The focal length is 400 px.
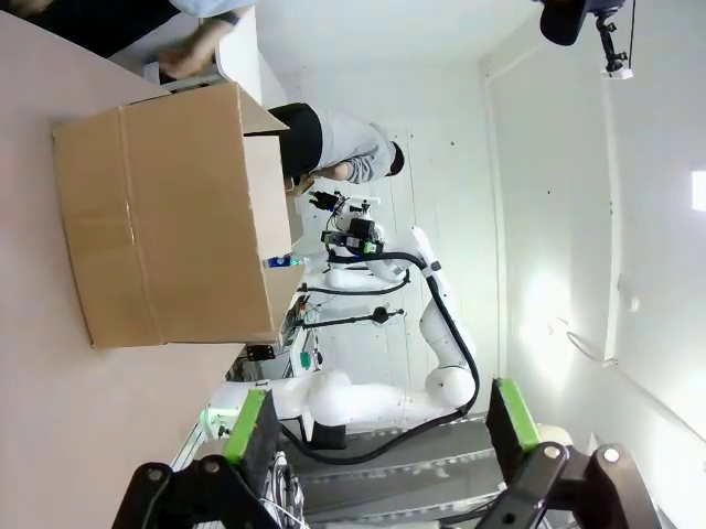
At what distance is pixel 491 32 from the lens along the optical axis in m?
2.408

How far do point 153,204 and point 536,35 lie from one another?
271.5 cm

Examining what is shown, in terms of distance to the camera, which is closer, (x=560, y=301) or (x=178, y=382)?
(x=178, y=382)

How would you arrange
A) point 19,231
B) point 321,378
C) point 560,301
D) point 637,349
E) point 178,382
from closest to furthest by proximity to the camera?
point 19,231
point 178,382
point 321,378
point 637,349
point 560,301

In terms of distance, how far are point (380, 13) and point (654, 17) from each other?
1684 mm

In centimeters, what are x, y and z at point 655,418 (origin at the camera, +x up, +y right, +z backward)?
(-70.2, 154.3, -160.4)

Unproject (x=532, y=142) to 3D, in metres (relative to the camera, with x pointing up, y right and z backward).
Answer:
(1.026, 1.239, -2.585)

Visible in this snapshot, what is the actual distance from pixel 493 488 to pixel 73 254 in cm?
356.0

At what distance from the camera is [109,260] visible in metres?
0.355

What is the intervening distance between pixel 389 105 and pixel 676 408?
303.6 centimetres

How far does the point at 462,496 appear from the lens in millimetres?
3025

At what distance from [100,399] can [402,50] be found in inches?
125.98

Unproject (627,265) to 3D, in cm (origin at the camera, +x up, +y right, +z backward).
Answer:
(10.3, 141.5, -179.7)

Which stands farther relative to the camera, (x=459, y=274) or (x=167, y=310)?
(x=459, y=274)

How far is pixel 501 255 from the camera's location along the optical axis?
3.520 meters

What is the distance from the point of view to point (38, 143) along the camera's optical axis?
11.66 inches

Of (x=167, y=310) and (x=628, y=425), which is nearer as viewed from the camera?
(x=167, y=310)

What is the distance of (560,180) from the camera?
232.3 cm

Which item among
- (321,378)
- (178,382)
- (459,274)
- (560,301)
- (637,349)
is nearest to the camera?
(178,382)

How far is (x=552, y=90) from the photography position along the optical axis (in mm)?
2144

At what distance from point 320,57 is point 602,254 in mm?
2530

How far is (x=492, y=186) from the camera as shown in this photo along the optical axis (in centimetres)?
335.9

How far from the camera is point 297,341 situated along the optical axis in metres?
2.231
